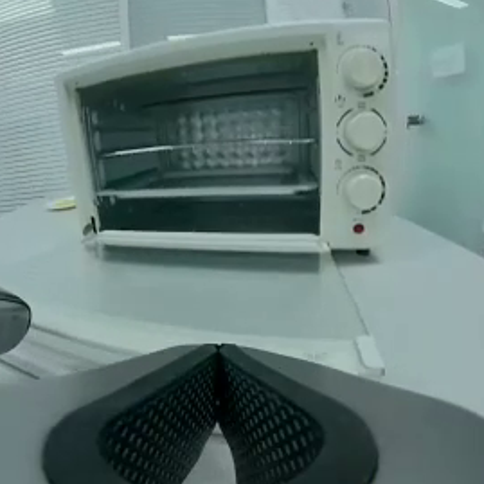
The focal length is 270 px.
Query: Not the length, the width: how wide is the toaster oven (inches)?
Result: about 9.9 inches
